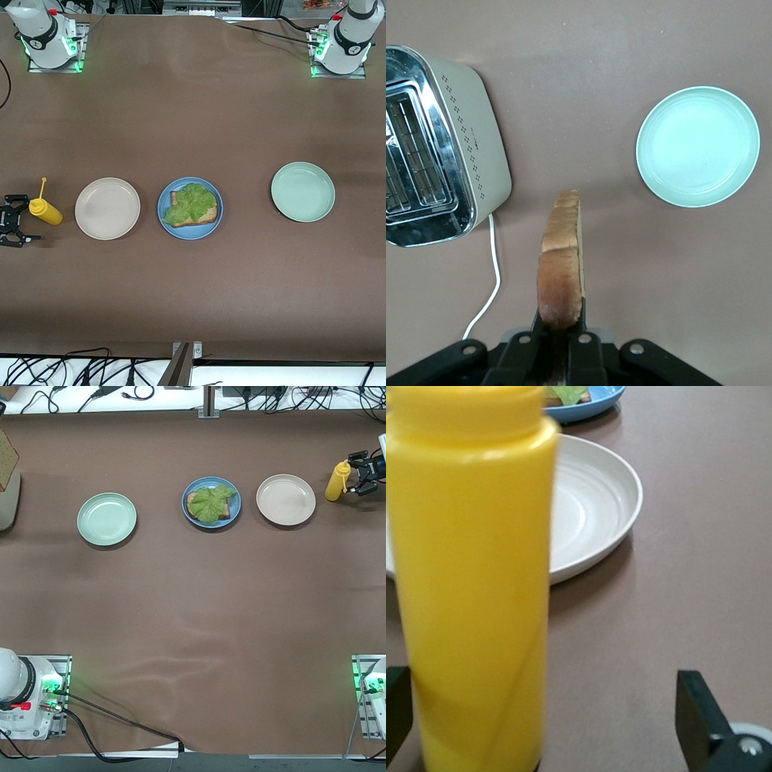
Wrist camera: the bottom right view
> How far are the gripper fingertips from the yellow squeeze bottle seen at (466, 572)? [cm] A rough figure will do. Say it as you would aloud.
seven centimetres
